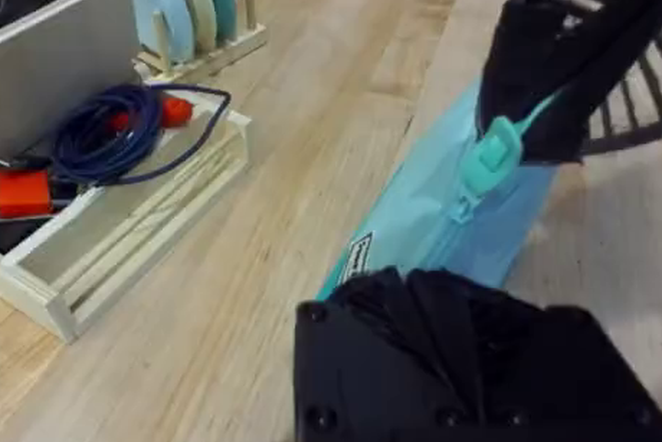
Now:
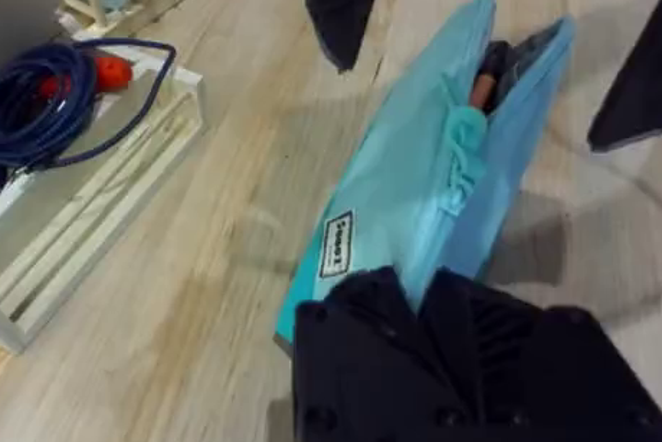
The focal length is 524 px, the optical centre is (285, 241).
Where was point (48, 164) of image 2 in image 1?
[114, 181]
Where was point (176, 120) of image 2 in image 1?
[225, 155]
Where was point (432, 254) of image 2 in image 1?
[439, 258]
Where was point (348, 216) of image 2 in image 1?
[369, 237]
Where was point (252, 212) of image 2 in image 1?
[286, 238]
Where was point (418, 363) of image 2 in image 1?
on the gripper
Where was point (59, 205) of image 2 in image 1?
[118, 219]
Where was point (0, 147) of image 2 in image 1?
[76, 165]
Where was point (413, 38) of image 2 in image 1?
[442, 100]
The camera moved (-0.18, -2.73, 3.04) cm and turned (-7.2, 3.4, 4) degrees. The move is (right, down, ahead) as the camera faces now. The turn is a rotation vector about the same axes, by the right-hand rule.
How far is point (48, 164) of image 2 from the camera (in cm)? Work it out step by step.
In image 1: (114, 181)
Lens distortion: small
Without the rotation = (114, 181) rotated by (7.2, -3.4, -4) degrees = (68, 125)
Parallax in y = 125 - 164 = -39 px
Pixels from centre = 125 - 241 = -116 px
Depth = (focal length * move down - pixels from centre * move ahead) / parallax = (524 * (-2.73) - (-116) * 3.04) / (-39) = (-1430.52 - (-352.64)) / (-39) = -1077.88 / (-39) = 27.6 cm
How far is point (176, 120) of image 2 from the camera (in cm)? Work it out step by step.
In image 1: (225, 155)
Lens distortion: small
Without the rotation = (225, 155) rotated by (7.2, -3.4, -4) degrees = (183, 90)
Parallax in y = 90 - 120 = -30 px
Pixels from centre = 90 - 241 = -151 px
Depth = (focal length * move down - pixels from centre * move ahead) / parallax = (524 * (-2.73) - (-151) * 3.04) / (-30) = (-1430.52 - (-459.04)) / (-30) = -971.48 / (-30) = 32.4 cm
